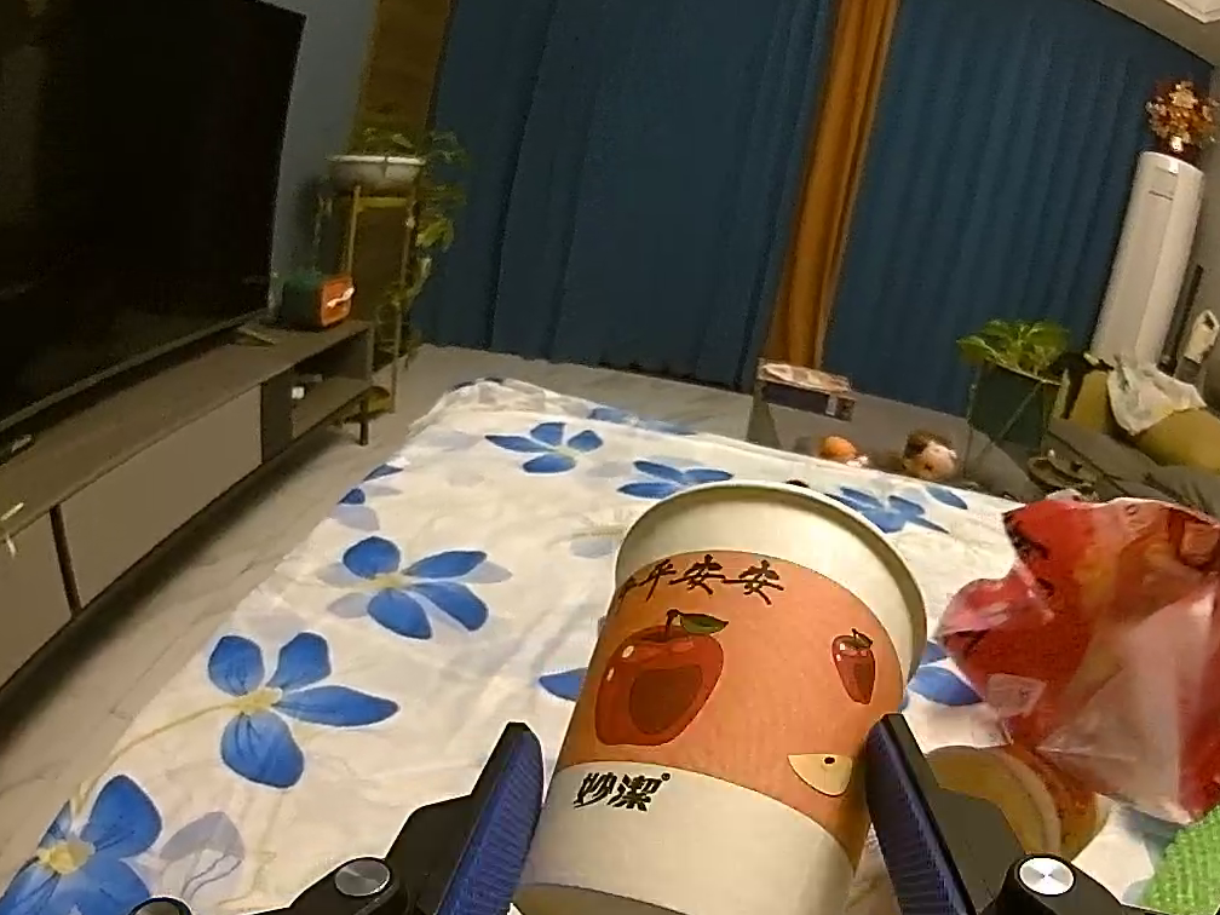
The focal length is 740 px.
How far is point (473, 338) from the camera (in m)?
3.342
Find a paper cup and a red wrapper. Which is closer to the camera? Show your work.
Paper cup: at (703, 824), depth ≈ 9.6 cm
Red wrapper: at (1121, 661), depth ≈ 18.6 cm
Depths: 9.6 < 18.6
Closer to the camera: paper cup
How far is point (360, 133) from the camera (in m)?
1.945
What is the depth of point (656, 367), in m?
3.430
